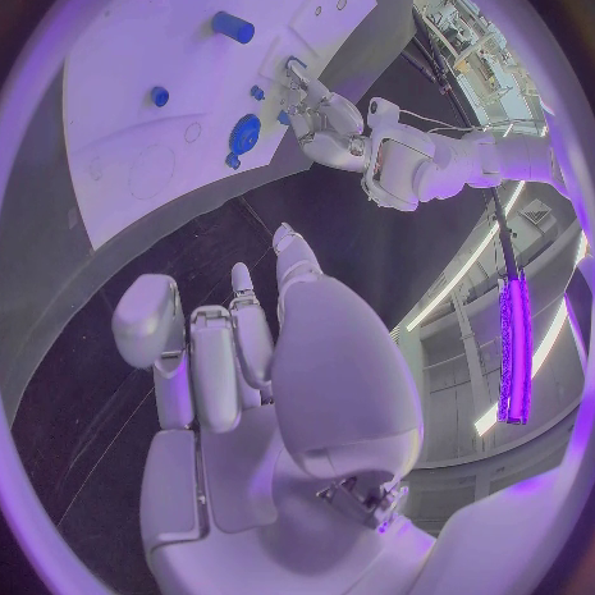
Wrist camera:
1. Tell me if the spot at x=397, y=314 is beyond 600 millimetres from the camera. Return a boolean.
True
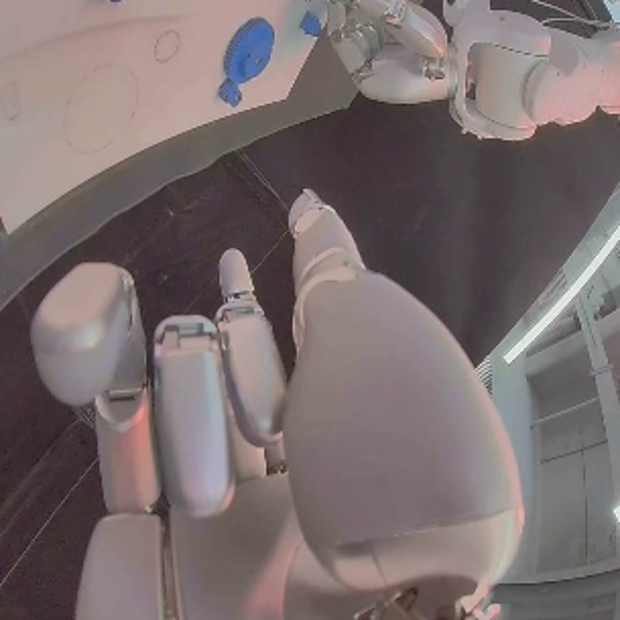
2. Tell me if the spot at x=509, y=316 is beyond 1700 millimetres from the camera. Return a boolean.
False
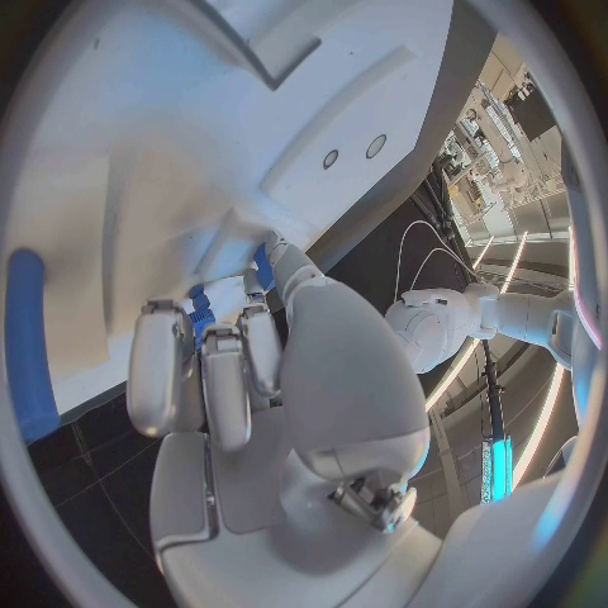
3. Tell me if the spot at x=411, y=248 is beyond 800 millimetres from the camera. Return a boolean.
False
